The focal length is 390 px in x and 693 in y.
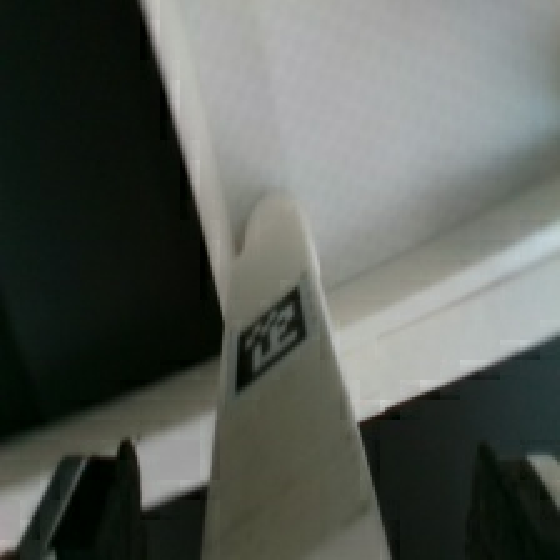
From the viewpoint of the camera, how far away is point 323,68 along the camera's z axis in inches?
6.80

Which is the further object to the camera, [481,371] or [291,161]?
[481,371]

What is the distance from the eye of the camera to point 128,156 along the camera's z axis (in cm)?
17.8

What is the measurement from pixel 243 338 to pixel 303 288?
20mm

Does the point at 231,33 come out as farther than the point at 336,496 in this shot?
Yes

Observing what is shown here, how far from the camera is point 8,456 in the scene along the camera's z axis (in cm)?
20.4

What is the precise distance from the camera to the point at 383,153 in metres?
0.182

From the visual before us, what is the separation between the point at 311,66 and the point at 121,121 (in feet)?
0.277

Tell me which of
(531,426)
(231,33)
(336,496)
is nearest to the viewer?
(336,496)

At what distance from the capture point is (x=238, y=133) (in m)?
0.177

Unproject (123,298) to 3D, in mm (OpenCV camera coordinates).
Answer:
(-78, 6, 192)

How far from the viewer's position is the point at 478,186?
186 millimetres

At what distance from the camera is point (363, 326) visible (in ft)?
0.562

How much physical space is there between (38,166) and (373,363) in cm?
15.7

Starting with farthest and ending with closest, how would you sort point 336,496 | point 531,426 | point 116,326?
point 531,426 → point 116,326 → point 336,496

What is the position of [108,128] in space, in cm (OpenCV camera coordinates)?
(-7.7, -3.6, 17.5)

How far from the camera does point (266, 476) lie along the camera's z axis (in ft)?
0.263

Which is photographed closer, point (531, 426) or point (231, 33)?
point (231, 33)

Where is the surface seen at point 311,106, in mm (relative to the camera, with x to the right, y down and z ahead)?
(12, -42, 176)

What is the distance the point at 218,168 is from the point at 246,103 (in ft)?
0.068

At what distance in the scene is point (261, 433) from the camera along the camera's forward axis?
88mm

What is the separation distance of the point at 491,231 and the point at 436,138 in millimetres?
33

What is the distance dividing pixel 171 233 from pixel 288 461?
0.123 metres
